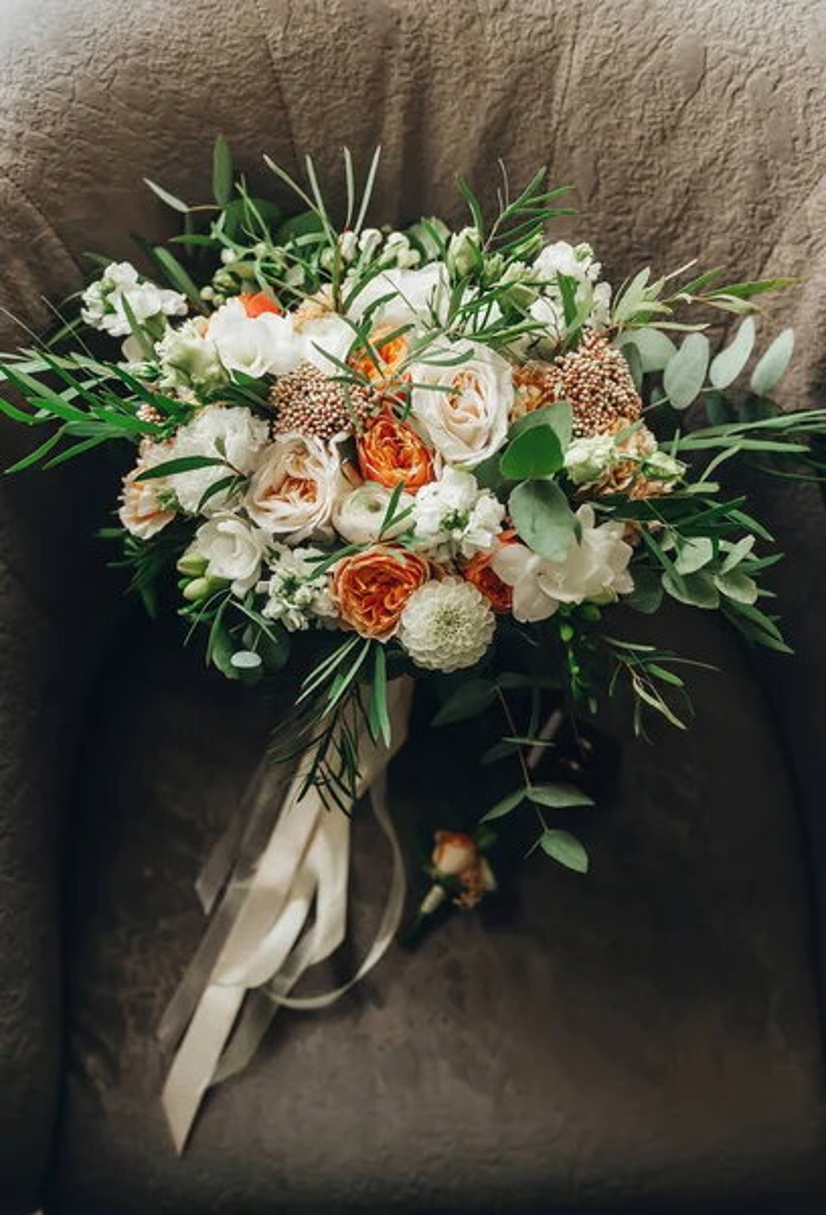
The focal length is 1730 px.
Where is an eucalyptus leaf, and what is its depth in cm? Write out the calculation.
Pixel: (543, 519)
Edges: (525, 482), (563, 559)
Size in pixels = sqrt((563 - 525)^2 + (559 - 482)^2) = 86 px
Real size: about 5.1 cm
Distance = focal length * real size / size in pixels = 1730 * 5.1 / 86 = 102.6 cm
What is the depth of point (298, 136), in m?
1.226
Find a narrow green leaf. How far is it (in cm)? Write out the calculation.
Pixel: (687, 371)
Edges: (675, 408), (699, 335)
Size in pixels = sqrt((699 - 675)^2 + (408 - 335)^2) = 77 px
Real size: about 5.1 cm
Distance = focal length * real size / size in pixels = 1730 * 5.1 / 77 = 114.6 cm
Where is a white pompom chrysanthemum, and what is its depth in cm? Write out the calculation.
Pixel: (446, 624)
Edges: (405, 649), (486, 600)
Size in pixels = sqrt((486 - 405)^2 + (649 - 600)^2) = 95 px
Real size: about 5.7 cm
Distance = focal length * real size / size in pixels = 1730 * 5.7 / 95 = 103.8 cm
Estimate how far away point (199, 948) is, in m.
1.346
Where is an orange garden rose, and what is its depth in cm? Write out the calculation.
Pixel: (377, 588)
Edges: (347, 622), (409, 553)
Size in pixels = sqrt((409 - 347)^2 + (622 - 553)^2) = 93 px
Real size: about 5.7 cm
Distance = focal length * real size / size in pixels = 1730 * 5.7 / 93 = 106.0 cm
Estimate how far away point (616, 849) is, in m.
1.364
